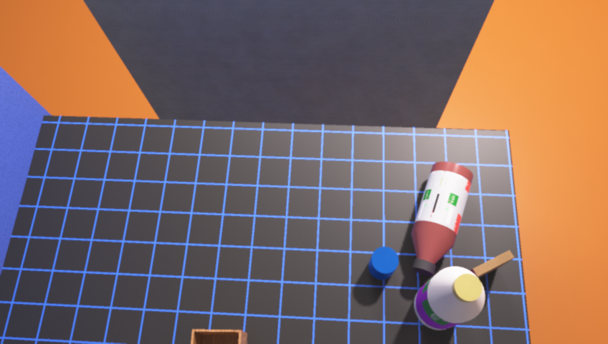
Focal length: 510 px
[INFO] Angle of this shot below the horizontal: 68 deg
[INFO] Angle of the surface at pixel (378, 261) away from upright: 90 deg
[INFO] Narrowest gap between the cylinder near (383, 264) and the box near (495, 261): 0.092m
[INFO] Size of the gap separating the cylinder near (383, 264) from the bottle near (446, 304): 0.042m
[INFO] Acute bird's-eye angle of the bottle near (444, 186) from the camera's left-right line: 69 deg
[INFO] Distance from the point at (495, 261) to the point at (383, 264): 0.143m
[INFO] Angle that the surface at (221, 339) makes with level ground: 0 deg
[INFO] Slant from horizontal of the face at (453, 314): 59 deg
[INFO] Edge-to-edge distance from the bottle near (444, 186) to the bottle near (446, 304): 0.005m
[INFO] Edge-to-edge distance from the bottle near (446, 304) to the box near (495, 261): 0.015m
